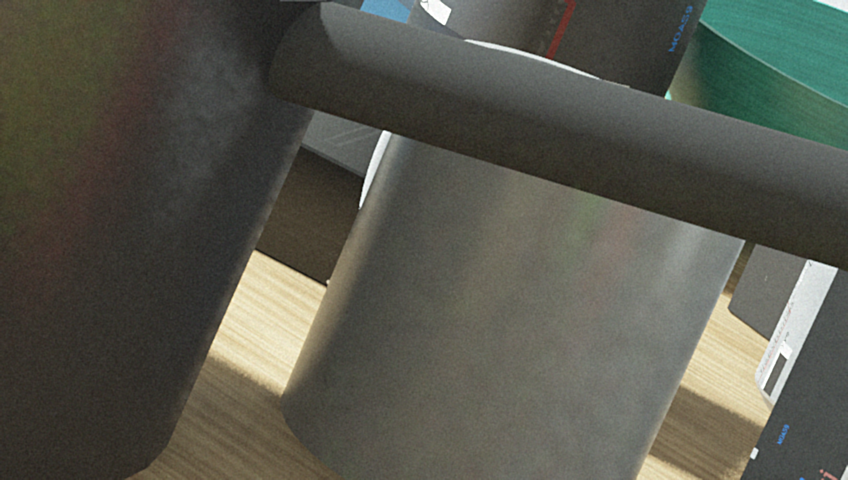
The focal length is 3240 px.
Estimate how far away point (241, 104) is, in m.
0.65
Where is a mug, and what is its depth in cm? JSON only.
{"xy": [499, 325], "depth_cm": 72.4}
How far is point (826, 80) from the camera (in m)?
1.20
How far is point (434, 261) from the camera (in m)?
0.73
